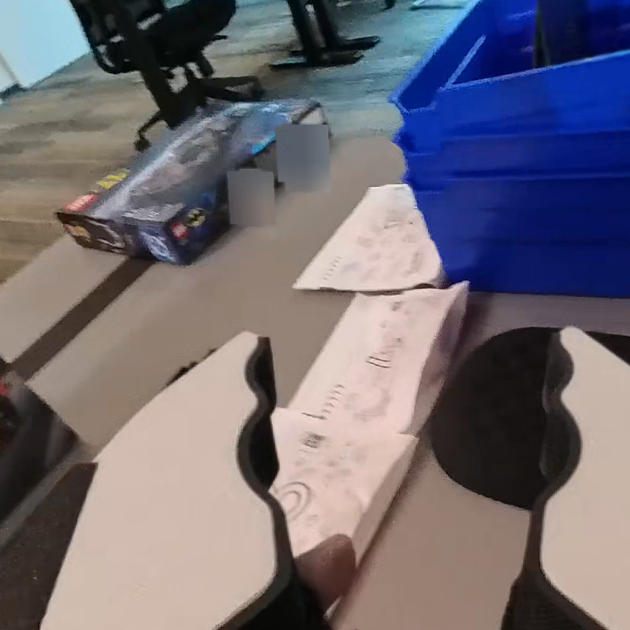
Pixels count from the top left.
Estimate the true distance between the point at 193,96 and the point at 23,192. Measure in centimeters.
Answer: Looks like 98.2 centimeters.
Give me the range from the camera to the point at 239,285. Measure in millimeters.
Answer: The depth is 582 millimeters.
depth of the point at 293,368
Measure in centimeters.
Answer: Around 46.2 centimeters.
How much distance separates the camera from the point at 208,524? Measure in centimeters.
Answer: Approximately 8.1 centimeters.
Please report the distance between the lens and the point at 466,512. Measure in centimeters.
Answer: The camera is 31.5 centimeters from the point at 466,512.
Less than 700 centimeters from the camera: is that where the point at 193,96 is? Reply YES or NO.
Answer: YES.
